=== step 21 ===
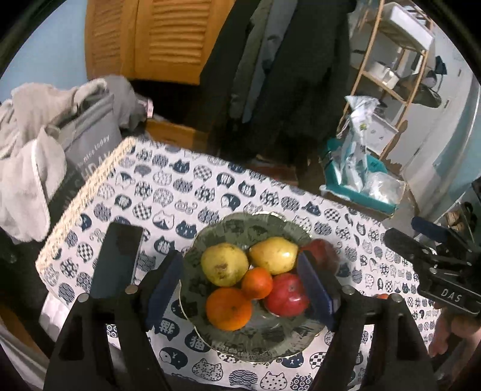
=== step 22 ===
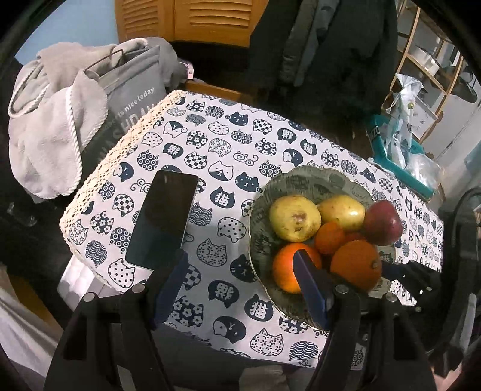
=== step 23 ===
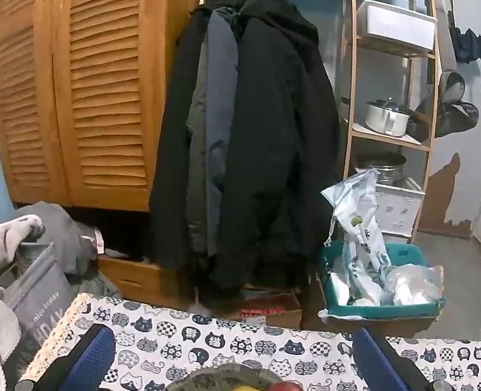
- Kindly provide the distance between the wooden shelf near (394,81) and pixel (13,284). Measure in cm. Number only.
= 135.5
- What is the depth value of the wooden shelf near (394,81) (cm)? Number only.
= 97.6
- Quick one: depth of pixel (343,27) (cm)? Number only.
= 89.5
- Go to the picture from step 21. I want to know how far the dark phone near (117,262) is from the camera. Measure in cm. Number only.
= 24.6
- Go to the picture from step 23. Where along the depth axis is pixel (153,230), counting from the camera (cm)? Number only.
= 76.5
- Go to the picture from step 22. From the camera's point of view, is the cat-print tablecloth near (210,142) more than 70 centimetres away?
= No.
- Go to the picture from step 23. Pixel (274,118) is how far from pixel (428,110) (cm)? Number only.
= 61.1
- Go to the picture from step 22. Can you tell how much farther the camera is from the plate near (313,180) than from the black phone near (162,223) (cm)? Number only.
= 8.0
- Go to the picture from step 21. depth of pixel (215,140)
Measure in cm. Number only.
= 79.5
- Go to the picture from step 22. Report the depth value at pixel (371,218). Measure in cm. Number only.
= 21.1
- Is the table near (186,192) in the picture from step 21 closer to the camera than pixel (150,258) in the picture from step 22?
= No.
